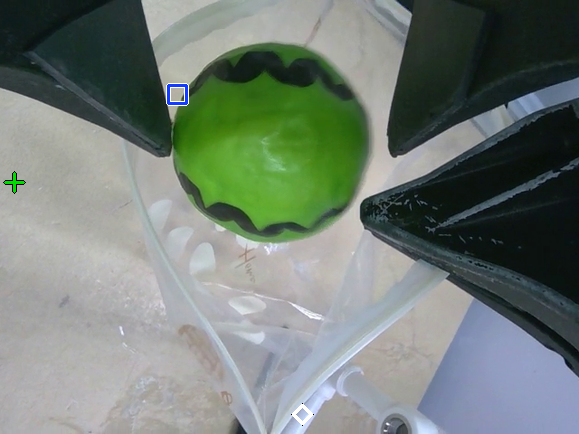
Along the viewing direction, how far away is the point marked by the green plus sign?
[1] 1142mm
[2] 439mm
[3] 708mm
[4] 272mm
4
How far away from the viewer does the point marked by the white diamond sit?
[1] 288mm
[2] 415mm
2
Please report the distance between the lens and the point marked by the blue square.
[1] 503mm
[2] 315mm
2
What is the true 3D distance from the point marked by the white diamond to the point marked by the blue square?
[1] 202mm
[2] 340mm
2
